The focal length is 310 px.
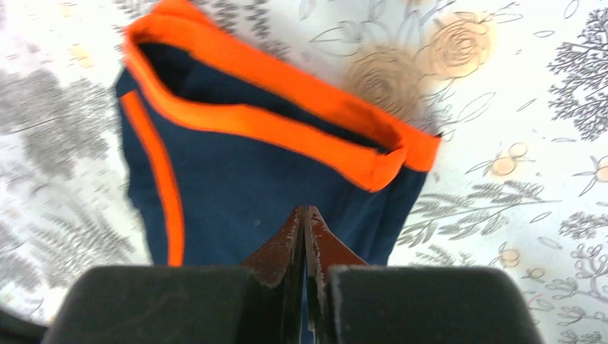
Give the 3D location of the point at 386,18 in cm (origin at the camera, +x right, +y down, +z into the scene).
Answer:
(3.9, -7.7, 15.0)

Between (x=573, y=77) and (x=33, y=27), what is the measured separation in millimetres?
314

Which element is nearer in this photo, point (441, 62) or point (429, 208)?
point (441, 62)

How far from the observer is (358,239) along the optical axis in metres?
0.201

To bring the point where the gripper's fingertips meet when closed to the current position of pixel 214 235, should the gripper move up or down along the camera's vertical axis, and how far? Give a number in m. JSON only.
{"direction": "down", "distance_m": 0.027}

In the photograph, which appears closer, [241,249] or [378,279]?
[378,279]

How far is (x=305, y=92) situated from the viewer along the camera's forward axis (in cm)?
17.0

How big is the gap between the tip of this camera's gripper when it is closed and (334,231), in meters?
0.054

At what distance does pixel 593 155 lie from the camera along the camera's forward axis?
0.503ft

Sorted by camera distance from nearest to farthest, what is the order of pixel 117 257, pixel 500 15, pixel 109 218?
pixel 500 15 → pixel 109 218 → pixel 117 257

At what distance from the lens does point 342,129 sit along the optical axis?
17.3 centimetres

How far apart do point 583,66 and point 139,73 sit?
0.227 m

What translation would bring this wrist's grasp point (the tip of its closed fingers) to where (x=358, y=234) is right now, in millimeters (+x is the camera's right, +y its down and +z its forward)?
(34, 20, 50)

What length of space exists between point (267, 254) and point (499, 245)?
16.2 centimetres

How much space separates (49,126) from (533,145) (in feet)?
1.069

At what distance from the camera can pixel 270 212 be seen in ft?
0.690

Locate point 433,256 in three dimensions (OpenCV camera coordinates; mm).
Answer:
(82, 53, 201)

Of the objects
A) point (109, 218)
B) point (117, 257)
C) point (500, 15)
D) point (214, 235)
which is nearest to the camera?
point (500, 15)

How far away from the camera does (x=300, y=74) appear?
16.9cm

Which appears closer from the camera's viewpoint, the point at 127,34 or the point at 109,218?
the point at 127,34

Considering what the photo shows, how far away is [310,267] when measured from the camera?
3.12 inches

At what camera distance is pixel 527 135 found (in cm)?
15.7

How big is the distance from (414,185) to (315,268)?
12.2 centimetres

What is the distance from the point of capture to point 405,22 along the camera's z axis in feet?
0.488

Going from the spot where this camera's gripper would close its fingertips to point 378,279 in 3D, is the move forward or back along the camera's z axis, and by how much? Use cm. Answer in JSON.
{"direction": "back", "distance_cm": 11.6}

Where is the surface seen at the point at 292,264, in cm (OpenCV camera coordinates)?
(-0.4, 2.3, 8.2)

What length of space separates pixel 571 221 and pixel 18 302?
1.816ft
